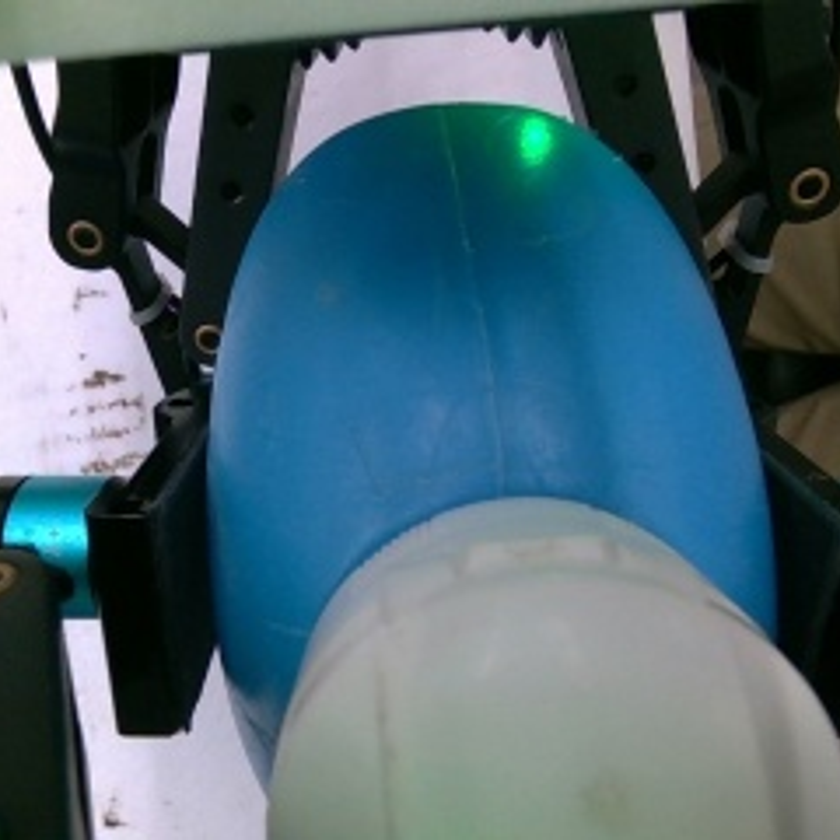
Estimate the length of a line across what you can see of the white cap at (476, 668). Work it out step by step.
True span ≈ 3.7 cm
Edges: (306, 668), (789, 668)
Span in pixels = 789 − 306 = 483 px
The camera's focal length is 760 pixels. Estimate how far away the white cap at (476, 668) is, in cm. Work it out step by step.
Distance from the camera = focal length × true span ÷ span in pixels = 760 × 3.7 ÷ 483 = 5.8 cm
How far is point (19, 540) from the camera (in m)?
0.081
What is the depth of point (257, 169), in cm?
13.7
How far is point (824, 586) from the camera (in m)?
0.077
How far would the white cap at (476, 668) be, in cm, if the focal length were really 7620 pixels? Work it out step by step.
Distance from the camera = focal length × true span ÷ span in pixels = 7620 × 3.7 ÷ 483 = 58.4 cm
